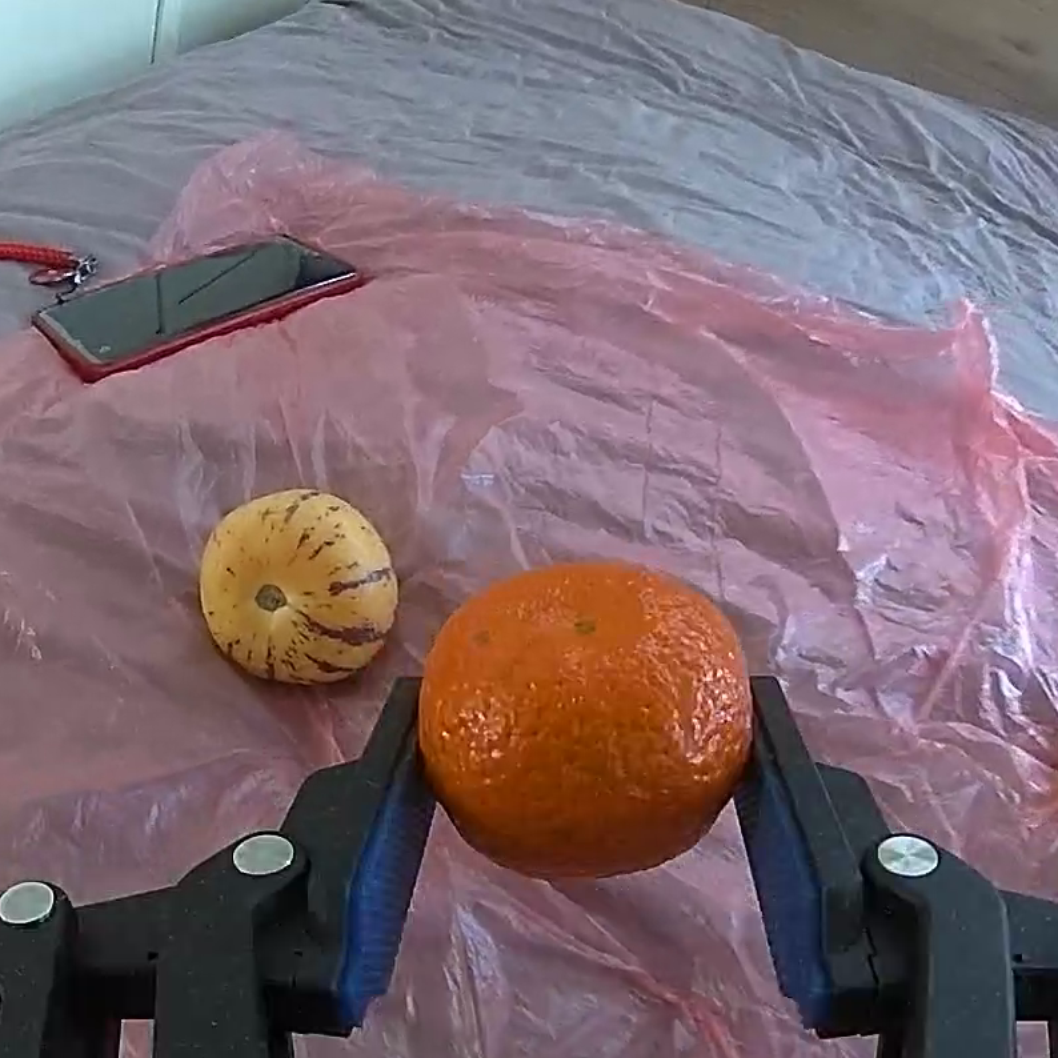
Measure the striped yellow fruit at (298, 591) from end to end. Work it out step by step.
Real size ≈ 5.1 cm
Opposite edges: (298, 489), (298, 685)
Size in pixels = 685 − 489 = 196 px
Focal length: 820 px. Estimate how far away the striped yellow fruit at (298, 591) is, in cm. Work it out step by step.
Distance = focal length × real size / size in pixels = 820 × 5.1 / 196 = 21.3 cm
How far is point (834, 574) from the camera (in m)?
0.265
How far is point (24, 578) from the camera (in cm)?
19.2
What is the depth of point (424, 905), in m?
0.157
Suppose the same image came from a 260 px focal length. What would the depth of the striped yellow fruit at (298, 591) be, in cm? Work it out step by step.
Distance = focal length × real size / size in pixels = 260 × 5.1 / 196 = 6.8 cm
